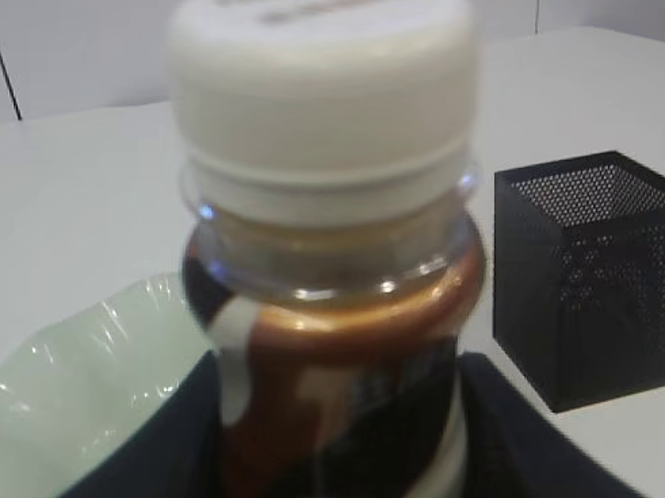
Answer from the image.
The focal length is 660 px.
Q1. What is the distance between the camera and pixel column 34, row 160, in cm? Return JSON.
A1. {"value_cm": 77.3}

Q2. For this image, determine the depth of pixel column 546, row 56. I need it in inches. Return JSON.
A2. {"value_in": 38.7}

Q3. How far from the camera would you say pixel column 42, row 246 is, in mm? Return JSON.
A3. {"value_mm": 571}

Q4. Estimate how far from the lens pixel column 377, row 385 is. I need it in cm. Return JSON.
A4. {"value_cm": 7.3}

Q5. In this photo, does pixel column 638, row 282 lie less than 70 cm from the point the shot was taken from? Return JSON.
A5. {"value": true}

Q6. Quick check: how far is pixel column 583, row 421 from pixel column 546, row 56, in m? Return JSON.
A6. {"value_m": 0.765}

